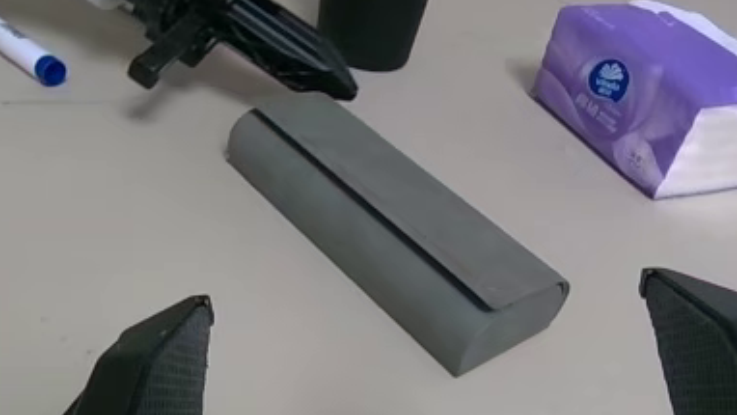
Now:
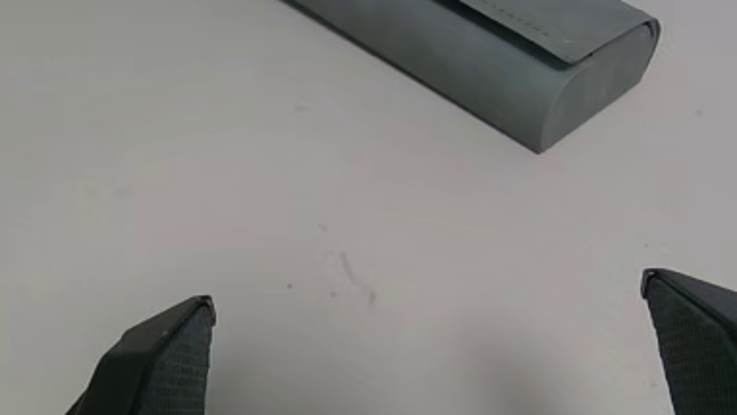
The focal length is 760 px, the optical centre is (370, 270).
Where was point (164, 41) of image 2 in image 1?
[148, 201]
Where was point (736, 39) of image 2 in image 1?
[640, 317]
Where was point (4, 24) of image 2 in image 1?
[7, 149]
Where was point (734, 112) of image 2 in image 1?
[625, 384]
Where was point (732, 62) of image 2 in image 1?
[633, 337]
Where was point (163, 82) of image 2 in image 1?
[136, 240]
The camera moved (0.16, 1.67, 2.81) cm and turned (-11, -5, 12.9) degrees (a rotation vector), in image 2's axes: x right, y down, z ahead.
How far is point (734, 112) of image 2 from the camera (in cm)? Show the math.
In image 1: (625, 384)
Lens distortion: small
With the camera's turn undone = (625, 384) rotated by (11, 5, -12.9) degrees = (703, 171)
Disparity in y = 171 - 112 = 59 px
Pixels from centre = 171 - 270 = -99 px
Depth = (focal length * move down - pixels from centre * move ahead) / disparity = (760 * 1.67 - (-99) * 2.81) / 59 = (1269.2 - (-278.19)) / 59 = 1547.39 / 59 = 26.2 cm
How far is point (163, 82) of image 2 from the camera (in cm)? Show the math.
In image 1: (136, 240)
Lens distortion: small
With the camera's turn undone = (136, 240) rotated by (11, 5, -12.9) degrees = (186, 141)
Disparity in y = 141 - 82 = 59 px
Pixels from centre = 141 - 270 = -129 px
Depth = (focal length * move down - pixels from centre * move ahead) / disparity = (760 * 1.67 - (-129) * 2.81) / 59 = (1269.2 - (-362.49)) / 59 = 1631.69 / 59 = 27.7 cm
